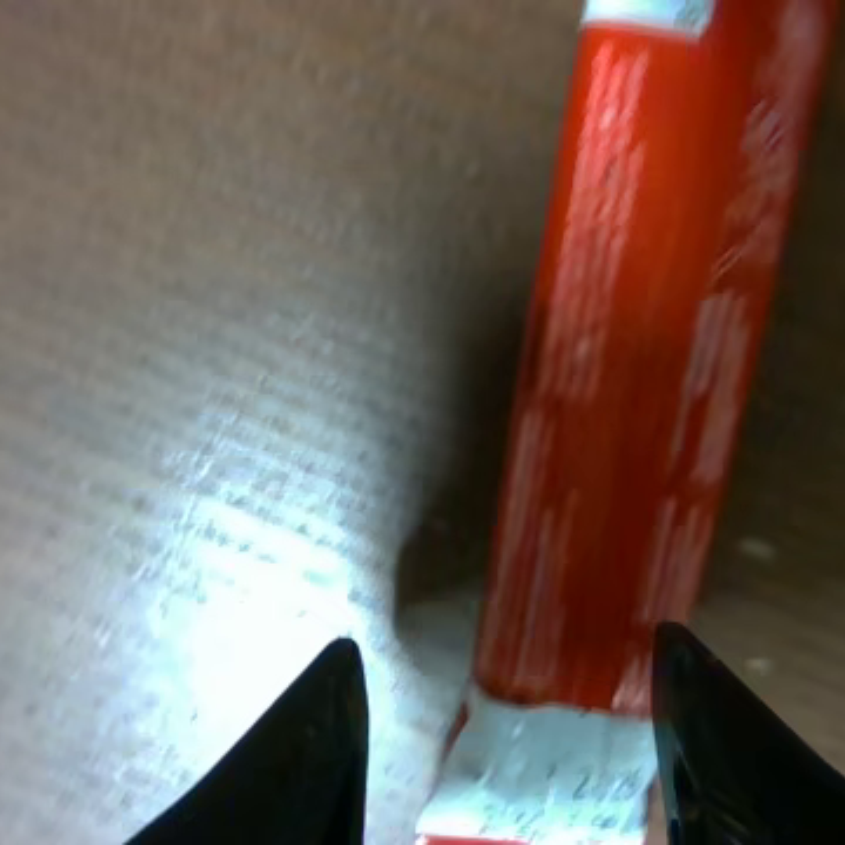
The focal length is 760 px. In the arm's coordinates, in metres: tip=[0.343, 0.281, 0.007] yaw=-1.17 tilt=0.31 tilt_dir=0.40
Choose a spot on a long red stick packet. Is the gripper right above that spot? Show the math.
Long red stick packet: at (698, 69)
Spot straight below the gripper: (489, 697)
Error right in the image ≈ 0.024 m
Error up in the image ≈ 0.074 m
Image right, in the arm's axes = (cos(yaw), sin(yaw)) = (cos(-1.17), sin(-1.17)) = (0.390, -0.921)
Image up, in the arm's axes = (-sin(yaw), cos(yaw)) = (0.921, 0.390)
Move = error right · image right + error up · image up = 0.024 · (0.390, -0.921) + 0.074 · (0.921, 0.390) = (0.078, 0.007) m
New position = tip + move = (0.343, 0.281) + (0.078, 0.007) = (0.421, 0.288) m
Length of the move = √(0.078² + 0.007²) = 0.078 m
Lined up (within 0.02 m)? 0.078 ≥ 0.02, so no
